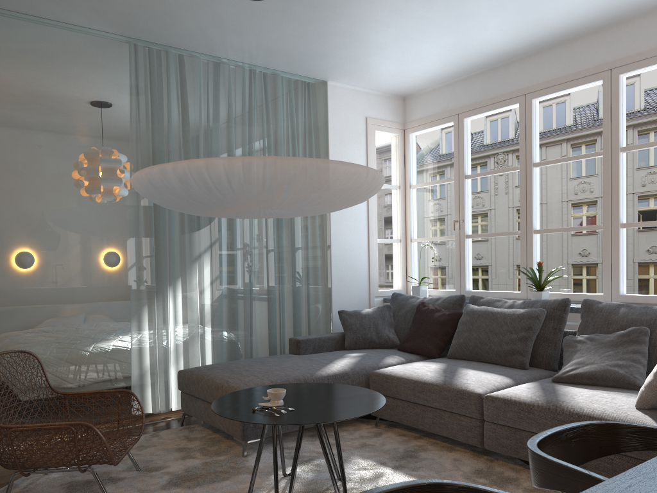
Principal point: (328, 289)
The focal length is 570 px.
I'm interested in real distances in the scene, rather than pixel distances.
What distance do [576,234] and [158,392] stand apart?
6167cm

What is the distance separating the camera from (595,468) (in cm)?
262

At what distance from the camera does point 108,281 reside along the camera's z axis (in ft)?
13.1

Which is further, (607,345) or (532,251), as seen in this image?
(532,251)

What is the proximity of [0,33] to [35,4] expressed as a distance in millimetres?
293

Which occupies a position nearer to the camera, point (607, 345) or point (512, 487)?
point (512, 487)

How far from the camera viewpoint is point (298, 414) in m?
2.51

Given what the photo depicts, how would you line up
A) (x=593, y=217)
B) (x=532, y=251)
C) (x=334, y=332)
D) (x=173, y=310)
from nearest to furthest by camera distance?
(x=173, y=310)
(x=532, y=251)
(x=334, y=332)
(x=593, y=217)

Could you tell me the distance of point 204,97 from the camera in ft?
14.4

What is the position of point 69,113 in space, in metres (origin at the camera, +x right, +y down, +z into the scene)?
(-1.74, -1.18, 3.81)

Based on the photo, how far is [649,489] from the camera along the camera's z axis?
1096mm

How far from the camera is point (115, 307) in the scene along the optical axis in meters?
4.02

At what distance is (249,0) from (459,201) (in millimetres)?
2525

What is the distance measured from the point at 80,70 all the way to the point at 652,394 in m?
3.93

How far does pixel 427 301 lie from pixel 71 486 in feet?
9.58

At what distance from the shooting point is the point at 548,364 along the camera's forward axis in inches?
145

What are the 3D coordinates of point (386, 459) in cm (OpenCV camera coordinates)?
(33, 98, 326)

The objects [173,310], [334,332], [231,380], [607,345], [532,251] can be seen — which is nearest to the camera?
[607,345]

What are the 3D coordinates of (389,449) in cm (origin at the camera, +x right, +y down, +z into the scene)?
(37, 97, 343)

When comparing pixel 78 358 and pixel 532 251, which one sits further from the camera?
pixel 532 251

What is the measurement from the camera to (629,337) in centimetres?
320

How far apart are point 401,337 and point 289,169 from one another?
2.38 metres

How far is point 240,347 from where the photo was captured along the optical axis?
4.62 meters
